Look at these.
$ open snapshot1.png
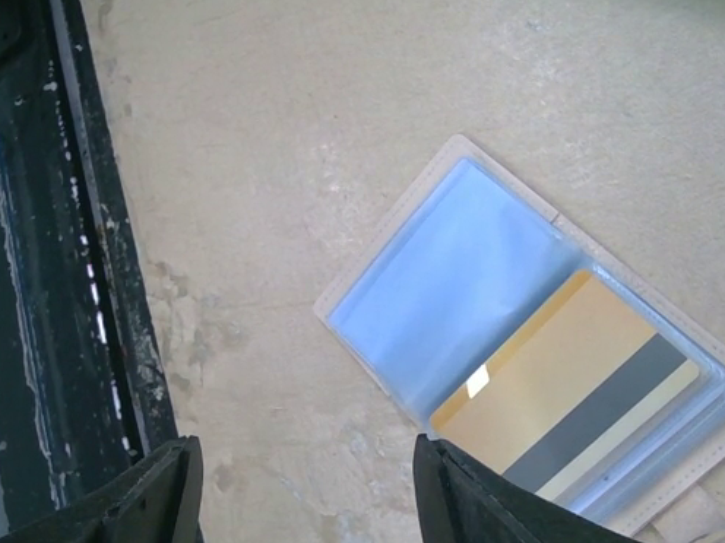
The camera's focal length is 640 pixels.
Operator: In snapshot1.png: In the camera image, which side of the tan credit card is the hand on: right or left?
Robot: left
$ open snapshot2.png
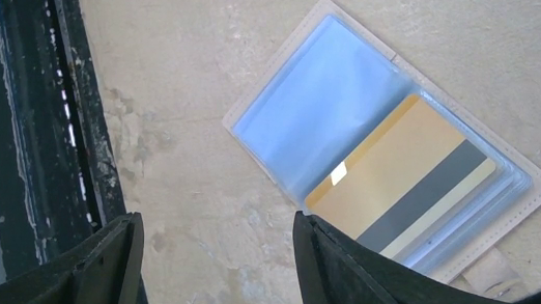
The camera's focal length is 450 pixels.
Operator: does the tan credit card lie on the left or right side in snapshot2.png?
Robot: right
